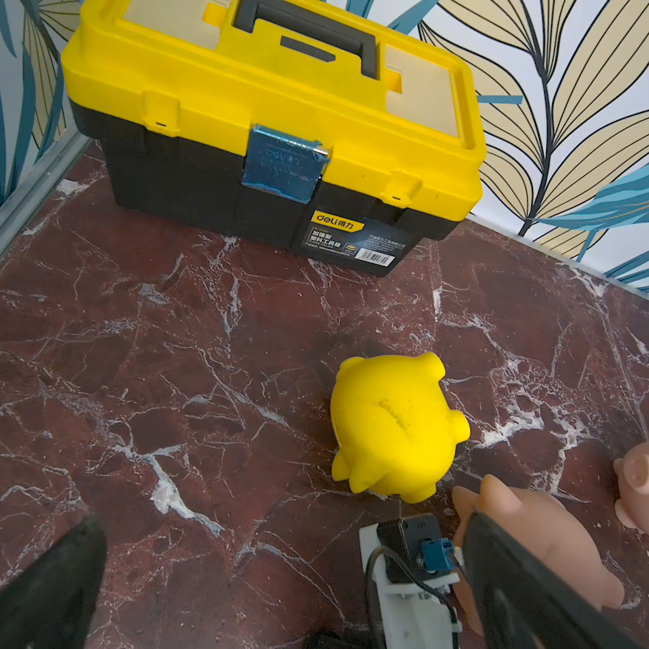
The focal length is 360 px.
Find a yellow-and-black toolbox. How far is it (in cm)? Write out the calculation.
Location: (270, 111)
Opposite edges: (62, 61), (479, 173)
Size in the image = sqrt((479 - 62)^2 + (173 - 61)^2) = 432 px
Physical size ≈ 33.8 cm
Distance from the camera = focal length * physical size / size in the image = 360 * 33.8 / 432 = 28.2 cm
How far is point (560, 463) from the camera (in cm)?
42.3
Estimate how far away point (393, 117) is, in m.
0.295
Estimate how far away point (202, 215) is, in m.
0.395
